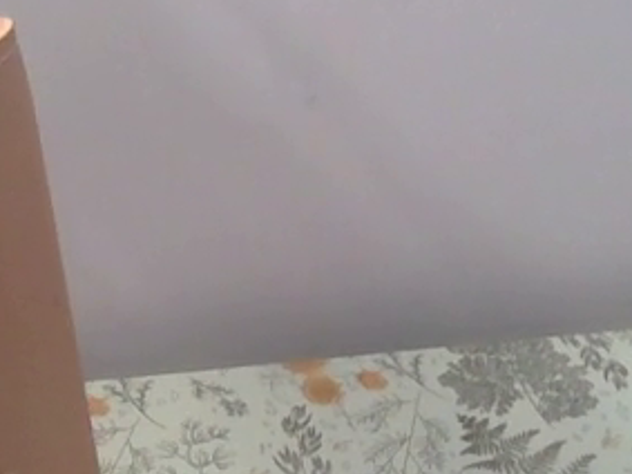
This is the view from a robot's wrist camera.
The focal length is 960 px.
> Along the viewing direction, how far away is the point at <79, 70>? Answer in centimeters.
61.0 centimeters
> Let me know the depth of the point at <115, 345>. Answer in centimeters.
73.5 centimeters
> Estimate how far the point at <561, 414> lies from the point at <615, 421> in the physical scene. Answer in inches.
1.4 inches
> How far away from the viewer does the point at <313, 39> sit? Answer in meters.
0.643 meters
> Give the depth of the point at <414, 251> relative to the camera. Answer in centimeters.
75.7 centimeters
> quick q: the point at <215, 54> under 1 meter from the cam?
Yes
